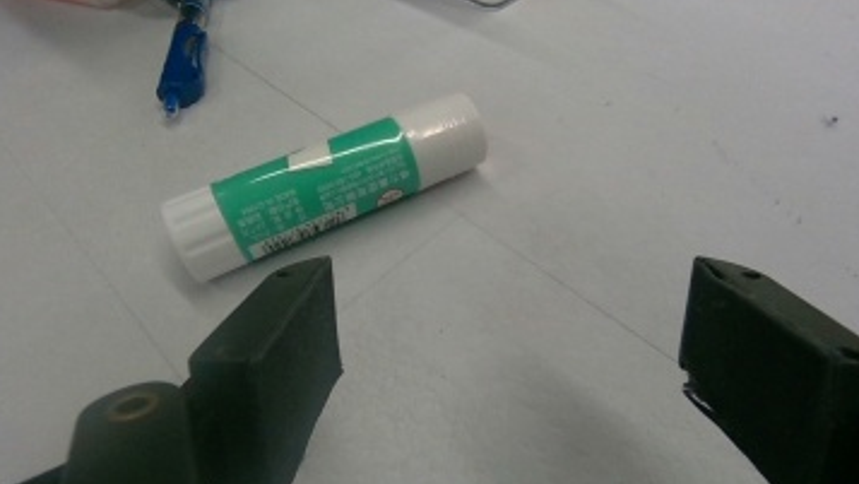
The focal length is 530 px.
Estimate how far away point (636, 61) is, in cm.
22.2
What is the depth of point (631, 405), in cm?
13.1
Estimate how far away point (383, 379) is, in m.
0.136
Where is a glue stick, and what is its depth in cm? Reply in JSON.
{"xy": [321, 184], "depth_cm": 15.0}
